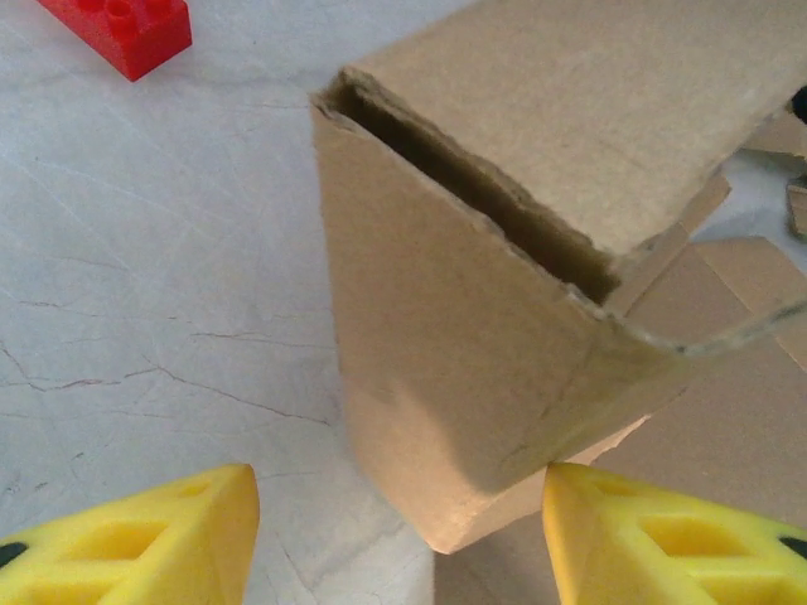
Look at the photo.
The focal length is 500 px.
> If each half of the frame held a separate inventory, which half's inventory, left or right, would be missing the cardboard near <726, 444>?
left
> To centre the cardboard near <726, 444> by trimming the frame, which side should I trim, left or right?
left
